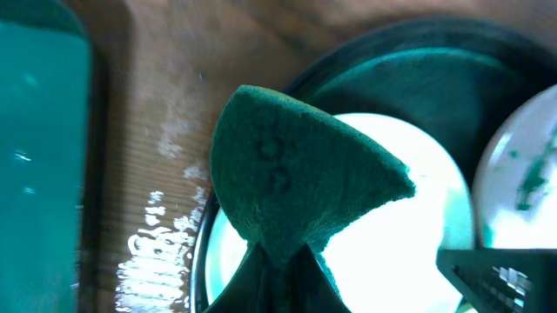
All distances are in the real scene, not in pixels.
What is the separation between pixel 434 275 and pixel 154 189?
0.207m

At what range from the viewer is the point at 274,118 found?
0.081 meters

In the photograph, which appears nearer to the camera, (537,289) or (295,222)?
(295,222)

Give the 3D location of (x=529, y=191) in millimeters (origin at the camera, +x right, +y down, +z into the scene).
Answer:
(193, 27, 217)

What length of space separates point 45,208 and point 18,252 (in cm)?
2.8

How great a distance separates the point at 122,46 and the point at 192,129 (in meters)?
0.061

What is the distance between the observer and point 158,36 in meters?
0.165

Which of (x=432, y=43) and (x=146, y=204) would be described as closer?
(x=146, y=204)

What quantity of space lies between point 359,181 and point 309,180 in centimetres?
1.5

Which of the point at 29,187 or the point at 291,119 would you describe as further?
the point at 29,187

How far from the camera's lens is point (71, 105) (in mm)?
154

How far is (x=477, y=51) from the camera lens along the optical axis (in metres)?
0.206

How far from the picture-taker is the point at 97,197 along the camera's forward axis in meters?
0.164

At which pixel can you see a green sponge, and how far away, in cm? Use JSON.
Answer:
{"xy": [296, 174], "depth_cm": 8.2}

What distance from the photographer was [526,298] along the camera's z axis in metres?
0.145

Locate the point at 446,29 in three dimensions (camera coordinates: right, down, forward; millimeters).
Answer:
(116, -89, 196)

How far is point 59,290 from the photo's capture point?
162mm

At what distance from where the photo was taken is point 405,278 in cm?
20.6
